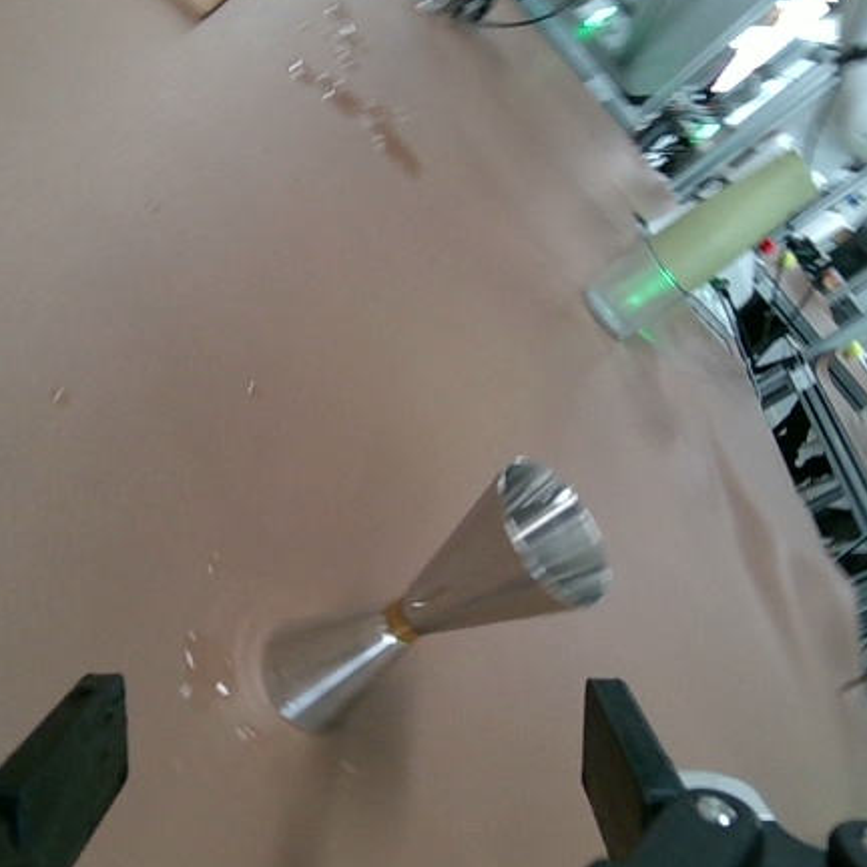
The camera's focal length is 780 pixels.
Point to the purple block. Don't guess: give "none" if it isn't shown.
none

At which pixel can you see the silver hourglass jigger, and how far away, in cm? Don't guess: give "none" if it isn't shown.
(434,599), 23.3 cm

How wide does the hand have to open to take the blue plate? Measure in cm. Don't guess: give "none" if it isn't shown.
none

